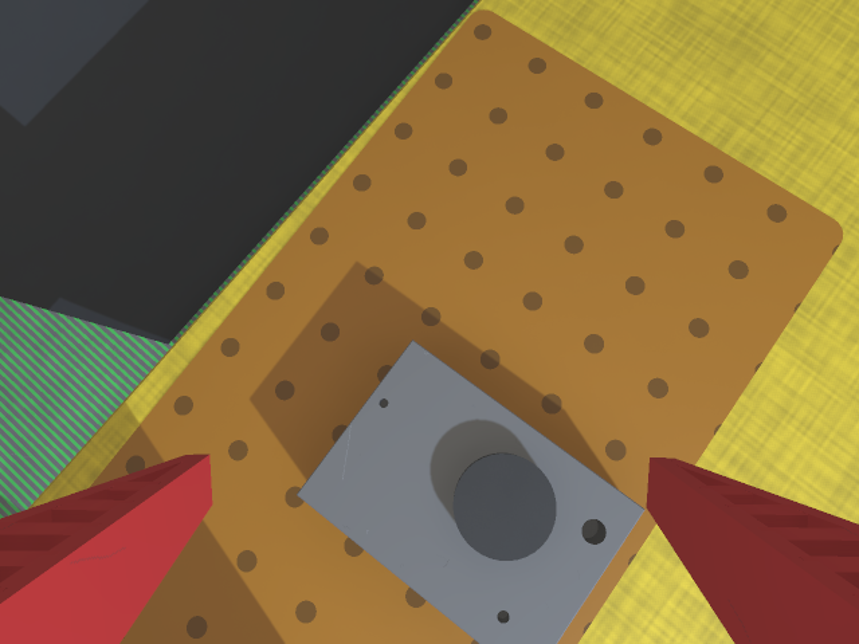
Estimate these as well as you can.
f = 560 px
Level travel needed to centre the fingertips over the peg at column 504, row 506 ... 3.5 cm
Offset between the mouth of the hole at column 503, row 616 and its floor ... 0.7 cm
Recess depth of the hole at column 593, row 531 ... 1.5 cm
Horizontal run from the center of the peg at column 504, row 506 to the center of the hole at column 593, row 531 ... 4.2 cm
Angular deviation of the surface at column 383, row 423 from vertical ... 90°
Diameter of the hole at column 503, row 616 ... 0.5 cm
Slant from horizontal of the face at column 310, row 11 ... 90°
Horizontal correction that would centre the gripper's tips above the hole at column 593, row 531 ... 7.5 cm
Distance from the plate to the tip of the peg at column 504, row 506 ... 0.9 cm
